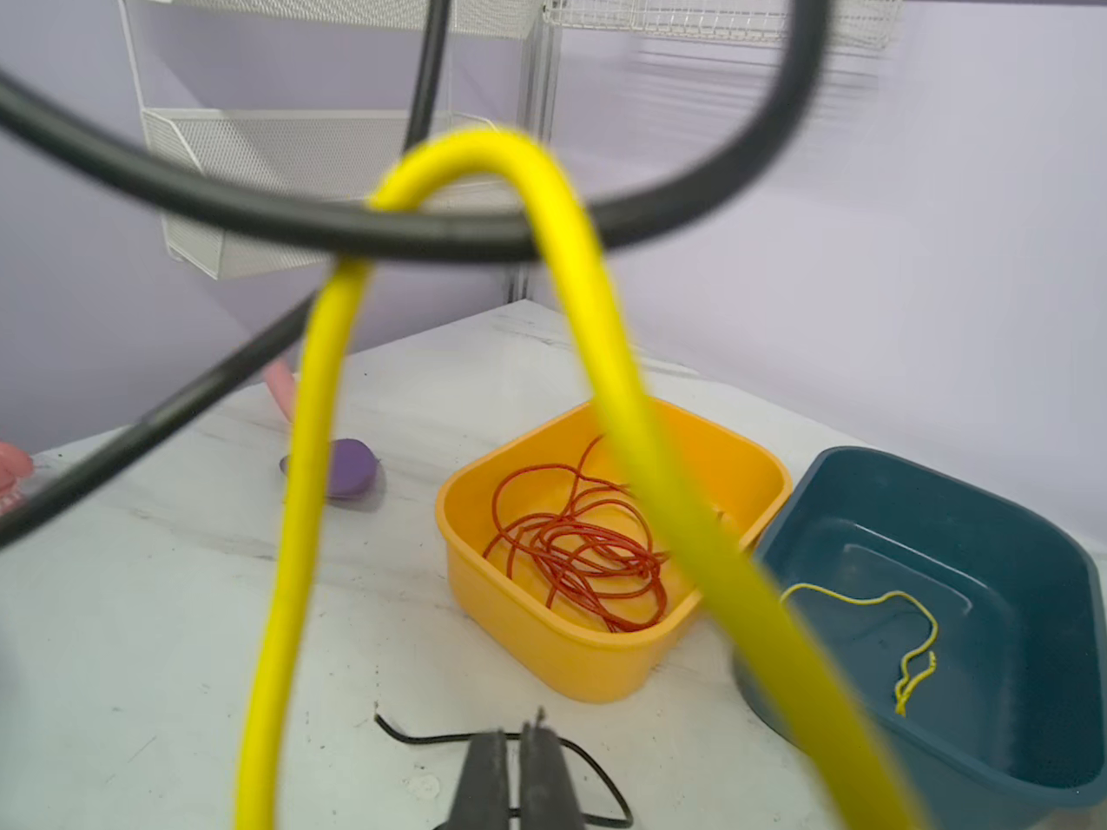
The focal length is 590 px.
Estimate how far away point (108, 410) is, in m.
0.545
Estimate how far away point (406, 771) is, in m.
0.290
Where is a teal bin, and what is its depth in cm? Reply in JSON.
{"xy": [1005, 734], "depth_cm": 32.9}
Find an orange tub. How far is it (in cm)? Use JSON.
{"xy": [589, 662], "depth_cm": 29.9}
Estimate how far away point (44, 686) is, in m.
0.309
